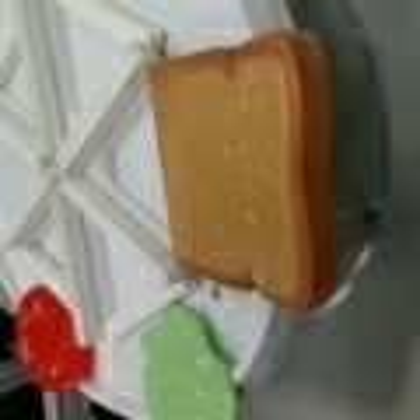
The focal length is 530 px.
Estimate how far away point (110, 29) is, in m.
0.218
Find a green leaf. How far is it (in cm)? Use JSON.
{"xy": [187, 369], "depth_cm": 23.9}
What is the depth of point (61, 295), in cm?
30.5
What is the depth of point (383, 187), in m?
0.251
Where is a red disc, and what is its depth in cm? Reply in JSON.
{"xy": [47, 337], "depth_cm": 32.4}
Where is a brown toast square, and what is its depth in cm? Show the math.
Pixel: (246, 166)
Endpoints: (235, 47), (265, 291)
Apparent size = sqrt((265 - 235)^2 + (291 - 47)^2) = 246 px
Physical size: about 7.6 cm
Depth = focal length * physical size / apparent size = 530 * 7.6 / 246 = 16.4 cm
